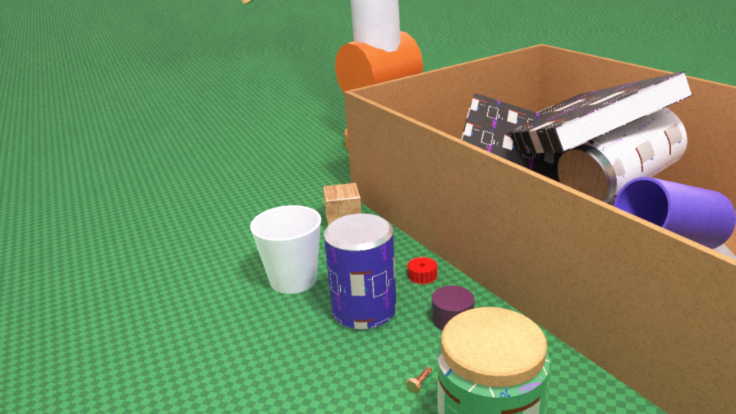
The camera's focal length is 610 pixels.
Find the depth of the jar at pixel (492, 364). Use a full sentence.
The depth of the jar at pixel (492, 364) is 46.2cm.
Tell me how far into the scene the cube at pixel (341, 201) sits, measured from the camera. Use a full sentence.
The distance between the lens and the cube at pixel (341, 201) is 85.1cm.
Does point (733, 246) lie farther from the camera than the cylinder at pixel (450, 304)?
yes
how far between the cube at pixel (341, 201) and point (676, 156)
Use a full sentence.
Measured point to point, the cube at pixel (341, 201) and point (676, 156) are 43.0cm apart.
Compute the depth of point (676, 156) in camera coordinates. Use a full sentence.
Measured from the camera, point (676, 156) is 74.5cm away.
Given point (427, 377) and the gear at pixel (422, 270), return the one farther from the camera. Use a full sentence.
Between point (427, 377) and the gear at pixel (422, 270), the greater distance from the camera belongs to the gear at pixel (422, 270).
